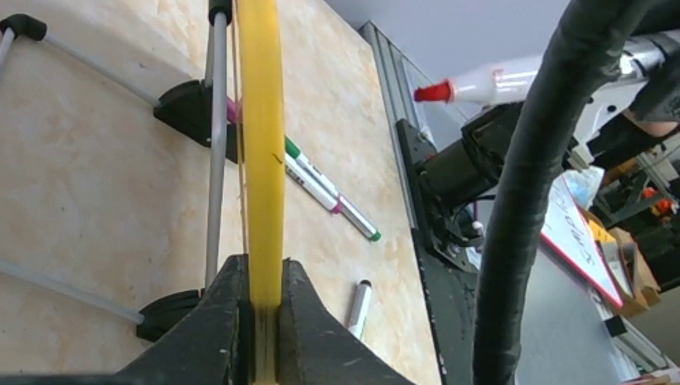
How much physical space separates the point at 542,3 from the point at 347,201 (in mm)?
551

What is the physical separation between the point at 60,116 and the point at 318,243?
204 millimetres

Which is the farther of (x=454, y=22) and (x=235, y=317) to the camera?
(x=454, y=22)

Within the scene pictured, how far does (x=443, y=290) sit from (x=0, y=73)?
0.41 meters

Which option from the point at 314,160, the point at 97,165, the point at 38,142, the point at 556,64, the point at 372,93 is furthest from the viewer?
the point at 372,93

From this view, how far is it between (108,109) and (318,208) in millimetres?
187

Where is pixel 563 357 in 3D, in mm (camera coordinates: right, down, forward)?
(250, 187, 703)

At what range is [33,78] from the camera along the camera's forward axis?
0.29 meters

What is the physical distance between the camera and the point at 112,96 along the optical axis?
0.33 metres

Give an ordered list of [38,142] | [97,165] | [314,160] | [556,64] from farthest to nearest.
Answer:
[314,160], [97,165], [38,142], [556,64]

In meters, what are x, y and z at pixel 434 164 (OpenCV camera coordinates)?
(0.096, -0.029, 0.634)

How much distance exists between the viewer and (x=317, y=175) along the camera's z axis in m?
0.47

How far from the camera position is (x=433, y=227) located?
60.1cm

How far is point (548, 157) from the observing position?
0.09 metres

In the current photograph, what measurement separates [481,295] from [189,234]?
0.24 m

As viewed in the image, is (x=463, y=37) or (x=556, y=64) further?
(x=463, y=37)

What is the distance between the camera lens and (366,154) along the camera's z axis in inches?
23.41

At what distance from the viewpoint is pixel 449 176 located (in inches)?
24.40

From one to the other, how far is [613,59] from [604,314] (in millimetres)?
1000

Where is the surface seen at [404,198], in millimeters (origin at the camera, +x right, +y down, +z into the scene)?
(63, 6, 608)

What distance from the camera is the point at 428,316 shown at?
512 mm

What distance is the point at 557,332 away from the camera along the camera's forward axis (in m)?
0.74

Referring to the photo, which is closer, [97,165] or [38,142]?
[38,142]
